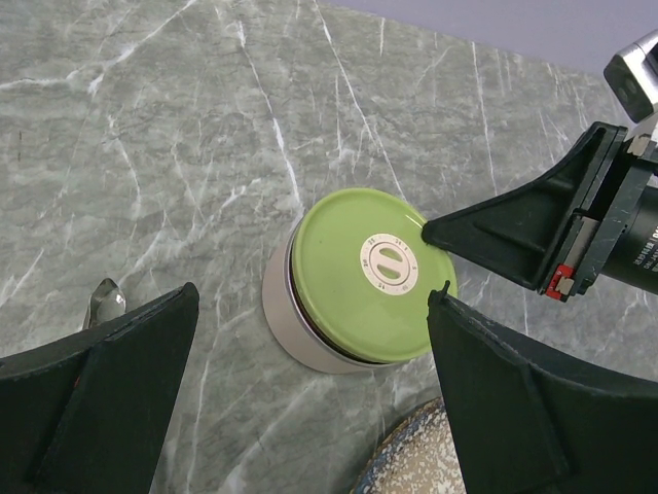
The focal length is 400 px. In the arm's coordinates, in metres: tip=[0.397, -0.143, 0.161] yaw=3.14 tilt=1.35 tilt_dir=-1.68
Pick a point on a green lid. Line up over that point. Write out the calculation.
Green lid: at (366, 273)
Where the gripper would land: (228, 361)
Error right in the picture ≈ 0.066 m
Error up in the picture ≈ 0.048 m
Picture right, in the arm's axes = (cos(yaw), sin(yaw)) = (cos(3.14), sin(3.14)) = (-1.000, 0.002)
Picture up, in the arm's axes = (-sin(yaw), cos(yaw)) = (-0.002, -1.000)
Move = error right * picture right + error up * picture up = 0.066 * (-1.000, 0.002) + 0.048 * (-0.002, -1.000) = (-0.066, -0.048) m
Target = tip + move = (0.397, -0.143) + (-0.066, -0.048) = (0.331, -0.191) m
Length of the move = sqrt((-0.066)^2 + (-0.048)^2) = 0.082 m
Lined up to begin with (within 0.02 m)? 0.082 >= 0.02, so no
